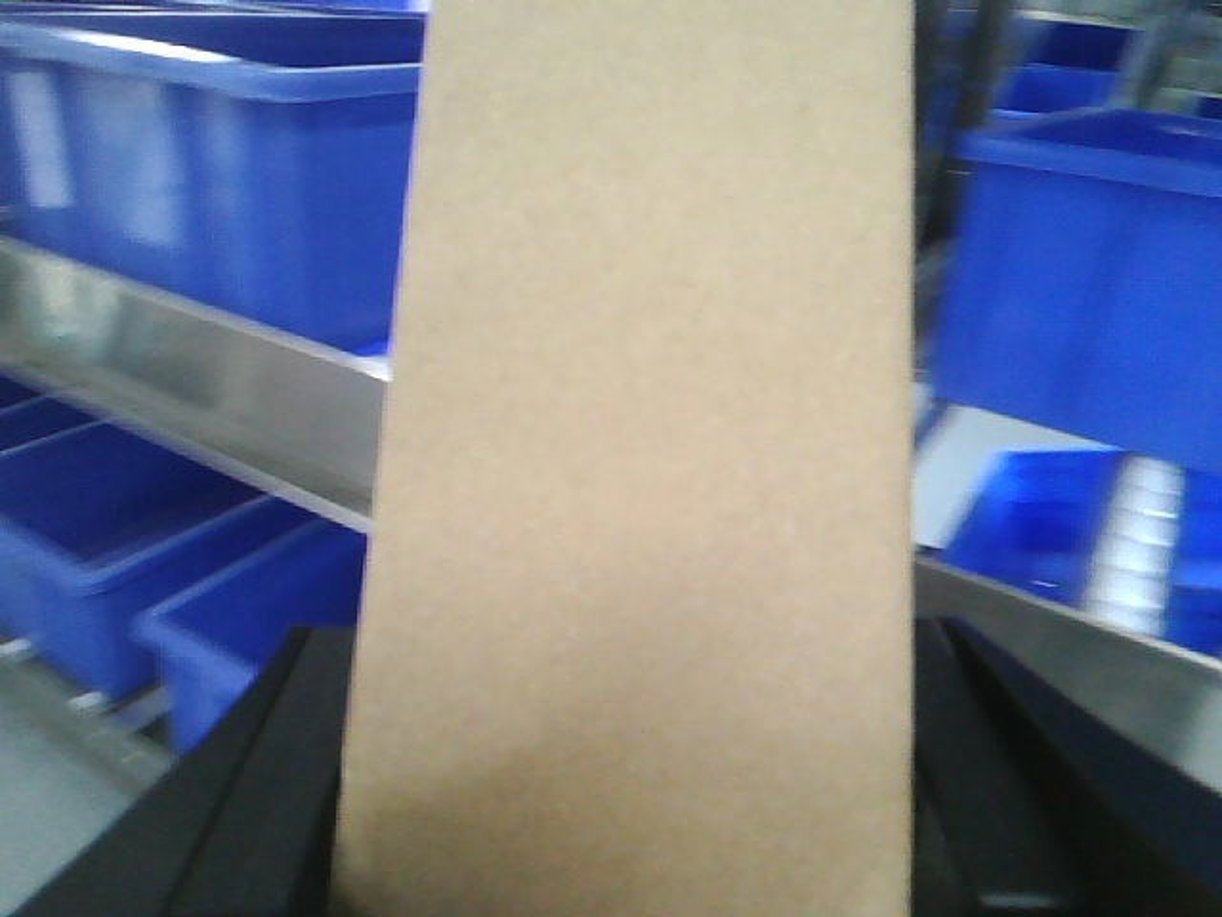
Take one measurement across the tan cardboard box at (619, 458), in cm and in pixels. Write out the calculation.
True size ~ 4.8 cm
Edges: (379, 458), (907, 458)
Size in the image = 907 - 379 = 528 px
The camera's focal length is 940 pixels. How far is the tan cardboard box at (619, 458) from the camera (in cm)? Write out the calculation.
Depth = focal length * true size / size in the image = 940 * 4.8 / 528 = 8.5 cm
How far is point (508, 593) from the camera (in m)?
0.08
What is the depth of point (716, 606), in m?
0.08
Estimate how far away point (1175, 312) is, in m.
0.53
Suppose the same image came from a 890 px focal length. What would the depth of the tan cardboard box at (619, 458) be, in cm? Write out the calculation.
Depth = focal length * true size / size in the image = 890 * 4.8 / 528 = 8.1 cm
